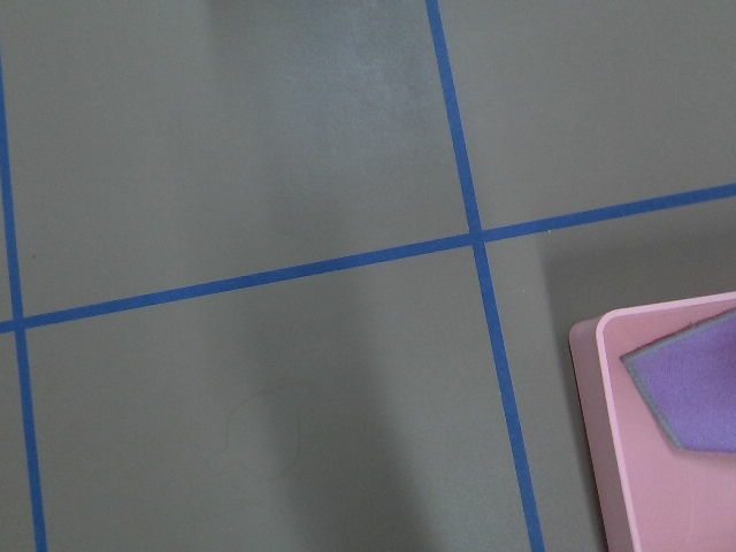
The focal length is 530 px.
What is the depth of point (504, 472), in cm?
41.4
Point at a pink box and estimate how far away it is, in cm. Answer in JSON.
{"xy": [668, 497], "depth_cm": 39.8}
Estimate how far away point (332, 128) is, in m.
0.45
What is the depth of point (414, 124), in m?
0.45
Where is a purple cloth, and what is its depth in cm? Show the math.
Location: (683, 374)
Endpoints: (678, 332), (678, 445)
Size in the image = 445 - 332 = 113 px
Physical size ≈ 8.3 cm
Distance = focal length × physical size / size in the image = 530 × 8.3 / 113 = 38.9 cm
